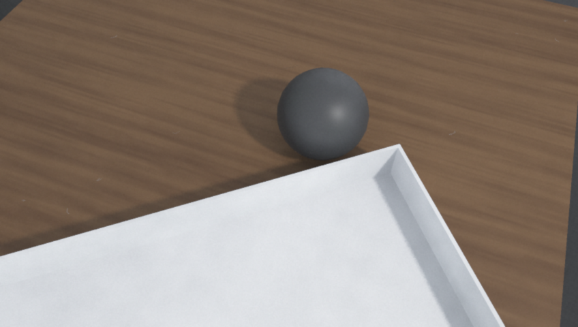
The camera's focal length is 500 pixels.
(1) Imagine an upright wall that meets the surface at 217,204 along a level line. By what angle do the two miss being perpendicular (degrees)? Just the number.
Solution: 90
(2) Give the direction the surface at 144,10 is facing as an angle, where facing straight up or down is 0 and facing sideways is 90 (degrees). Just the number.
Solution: 0
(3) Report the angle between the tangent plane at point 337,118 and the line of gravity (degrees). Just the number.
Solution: 41
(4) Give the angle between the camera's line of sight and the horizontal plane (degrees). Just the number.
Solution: 56
